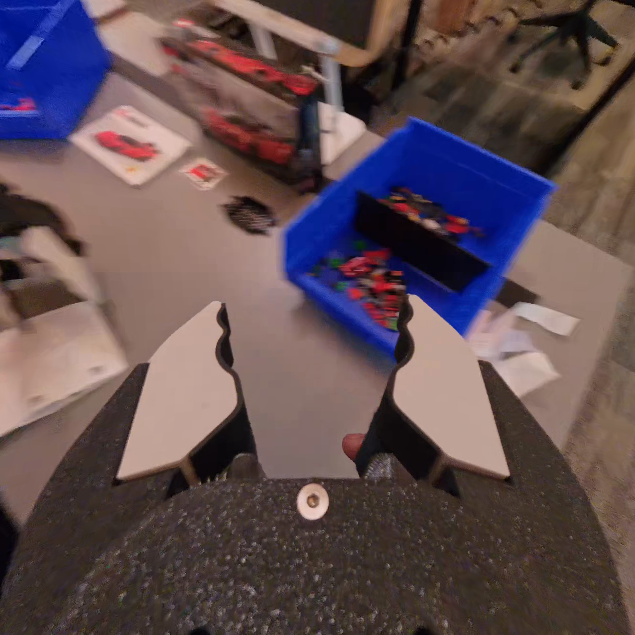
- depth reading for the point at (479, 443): 63 mm
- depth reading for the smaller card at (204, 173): 474 mm
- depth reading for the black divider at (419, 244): 357 mm
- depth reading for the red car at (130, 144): 494 mm
